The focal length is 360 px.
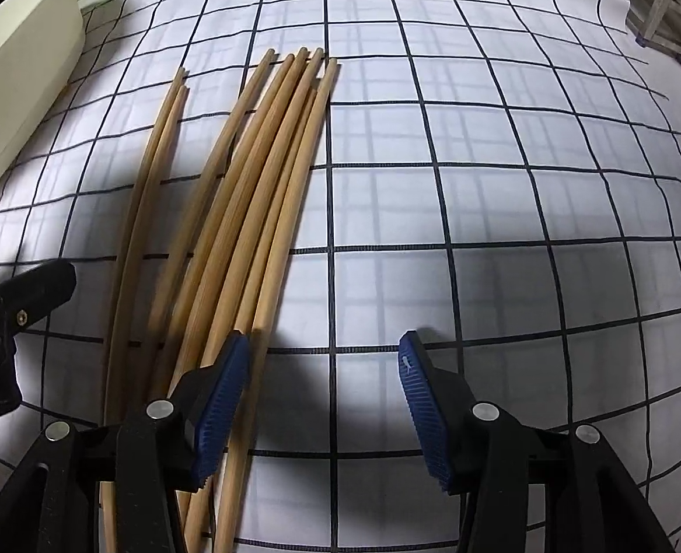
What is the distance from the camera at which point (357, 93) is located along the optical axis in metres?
0.17

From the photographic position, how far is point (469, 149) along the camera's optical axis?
153 mm

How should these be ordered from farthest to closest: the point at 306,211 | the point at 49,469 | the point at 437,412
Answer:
the point at 306,211, the point at 437,412, the point at 49,469

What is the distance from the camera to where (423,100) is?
16.3 centimetres

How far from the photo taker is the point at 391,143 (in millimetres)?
155

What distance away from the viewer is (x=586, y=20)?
187mm

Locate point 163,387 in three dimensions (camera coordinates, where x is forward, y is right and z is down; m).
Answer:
(0.123, -0.069, 0.044)

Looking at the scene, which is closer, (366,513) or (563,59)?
(366,513)

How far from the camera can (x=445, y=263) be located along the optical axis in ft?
0.45

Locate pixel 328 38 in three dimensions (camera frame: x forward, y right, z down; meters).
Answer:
(0.181, -0.006, -0.143)

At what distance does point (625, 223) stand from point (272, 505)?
201mm

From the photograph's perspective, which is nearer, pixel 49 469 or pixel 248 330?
pixel 49 469

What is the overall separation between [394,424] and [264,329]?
0.06 meters

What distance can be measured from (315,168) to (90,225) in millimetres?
120

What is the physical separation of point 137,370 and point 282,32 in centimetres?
20.7

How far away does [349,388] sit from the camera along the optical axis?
0.12m

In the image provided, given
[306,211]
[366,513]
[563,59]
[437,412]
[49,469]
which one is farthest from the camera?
[563,59]

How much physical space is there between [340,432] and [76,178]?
0.635 feet

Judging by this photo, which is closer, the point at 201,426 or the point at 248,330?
the point at 201,426

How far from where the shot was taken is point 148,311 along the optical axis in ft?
0.45

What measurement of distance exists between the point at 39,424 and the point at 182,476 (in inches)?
5.10

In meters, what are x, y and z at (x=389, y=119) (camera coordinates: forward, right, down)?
(0.160, 0.024, -0.075)

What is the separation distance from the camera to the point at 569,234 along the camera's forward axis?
0.14 meters
